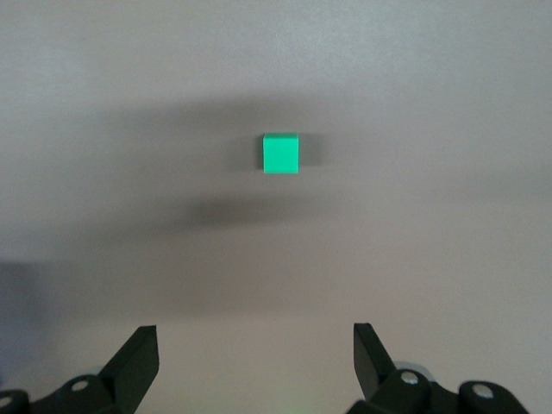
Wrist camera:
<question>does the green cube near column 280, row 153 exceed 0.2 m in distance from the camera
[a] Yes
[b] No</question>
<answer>[a]</answer>
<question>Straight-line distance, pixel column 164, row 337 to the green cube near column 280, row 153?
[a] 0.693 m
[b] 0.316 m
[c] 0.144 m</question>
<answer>[b]</answer>
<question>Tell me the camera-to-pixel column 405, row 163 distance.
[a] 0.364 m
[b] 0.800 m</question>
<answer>[a]</answer>
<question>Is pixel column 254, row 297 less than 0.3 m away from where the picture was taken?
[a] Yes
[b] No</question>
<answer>[b]</answer>
